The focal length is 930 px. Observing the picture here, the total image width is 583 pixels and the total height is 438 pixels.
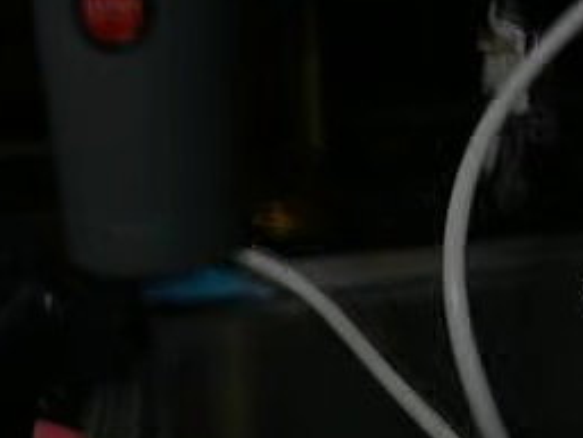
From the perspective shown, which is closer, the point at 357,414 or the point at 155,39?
the point at 155,39

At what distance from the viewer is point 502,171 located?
619 millimetres

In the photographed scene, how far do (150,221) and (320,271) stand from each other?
4.68 inches

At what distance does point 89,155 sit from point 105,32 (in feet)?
0.24

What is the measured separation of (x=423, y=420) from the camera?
1.784 feet

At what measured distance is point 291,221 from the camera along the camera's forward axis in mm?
606

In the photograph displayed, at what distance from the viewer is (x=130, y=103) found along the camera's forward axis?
0.49m

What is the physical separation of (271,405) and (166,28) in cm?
23.2

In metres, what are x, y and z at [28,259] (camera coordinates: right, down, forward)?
(-0.164, 0.025, 0.568)

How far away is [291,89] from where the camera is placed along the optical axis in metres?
0.57

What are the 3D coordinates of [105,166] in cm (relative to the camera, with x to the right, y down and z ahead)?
(-10.4, -3.0, 51.1)

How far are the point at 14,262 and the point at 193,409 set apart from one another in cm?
14.9

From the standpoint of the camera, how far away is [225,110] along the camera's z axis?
0.52 meters

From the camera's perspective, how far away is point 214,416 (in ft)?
1.75

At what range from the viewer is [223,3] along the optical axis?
0.50 meters

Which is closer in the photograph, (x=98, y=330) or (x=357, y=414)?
(x=98, y=330)

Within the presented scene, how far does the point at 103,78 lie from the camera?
489 millimetres

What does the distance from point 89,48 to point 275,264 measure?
0.18 m

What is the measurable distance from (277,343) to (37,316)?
0.47m

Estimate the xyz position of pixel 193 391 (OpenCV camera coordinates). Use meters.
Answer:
(-0.056, 0.097, 0.527)
